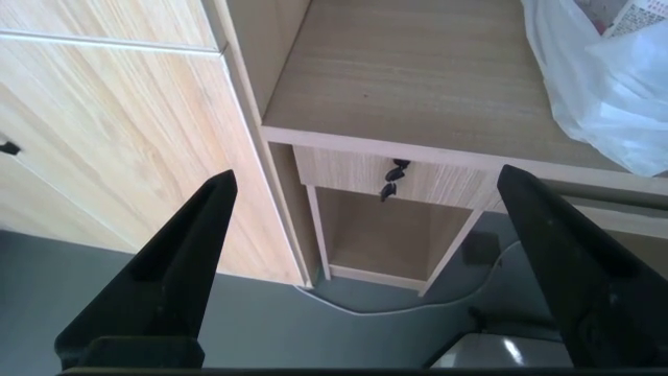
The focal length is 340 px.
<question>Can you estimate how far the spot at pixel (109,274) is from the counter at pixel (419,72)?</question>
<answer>Close to 43.9 inches.</answer>
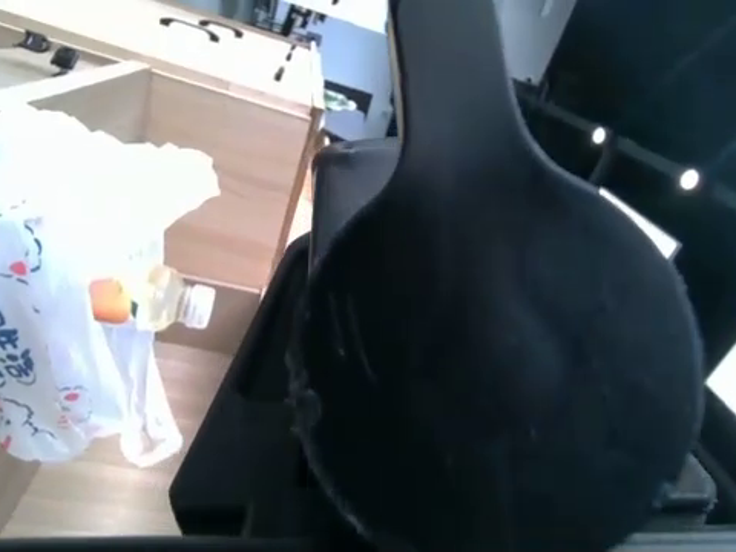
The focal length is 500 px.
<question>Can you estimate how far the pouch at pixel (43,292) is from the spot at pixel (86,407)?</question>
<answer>Close to 5.6 inches.</answer>
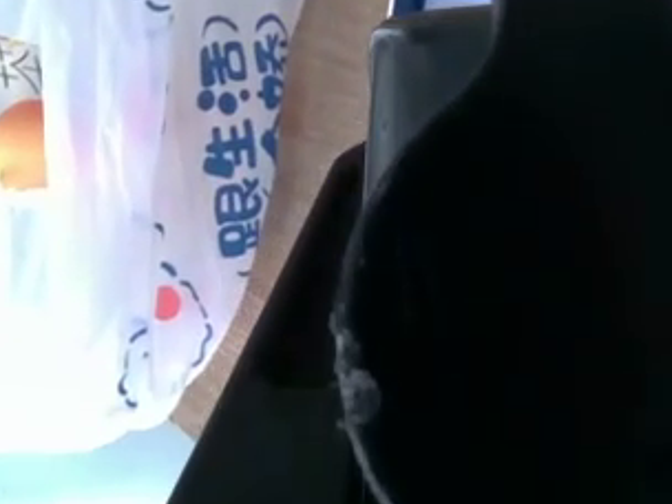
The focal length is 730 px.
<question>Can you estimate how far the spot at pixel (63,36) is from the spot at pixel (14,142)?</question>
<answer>Close to 2.3 inches.</answer>
